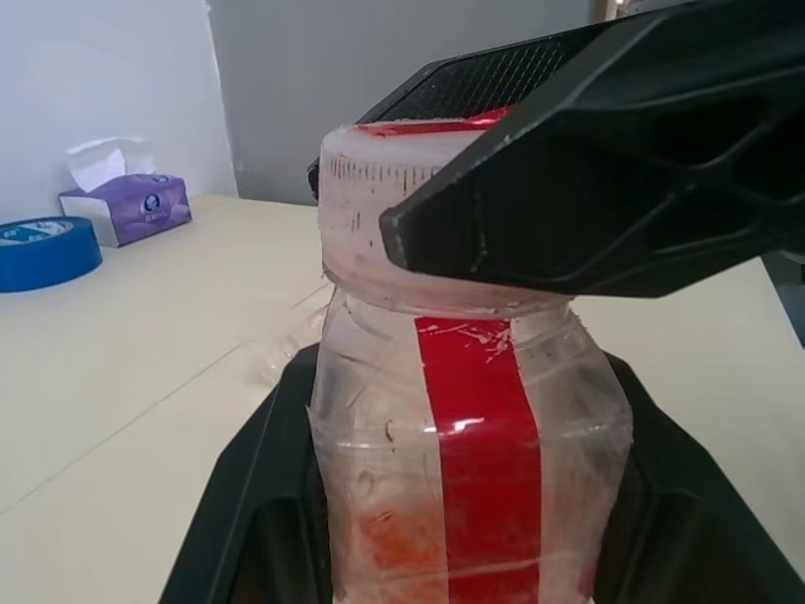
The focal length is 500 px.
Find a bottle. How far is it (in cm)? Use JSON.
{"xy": [471, 418], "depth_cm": 5.6}
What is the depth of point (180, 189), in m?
0.668
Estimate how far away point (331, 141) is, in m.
0.062
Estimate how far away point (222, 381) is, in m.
0.343
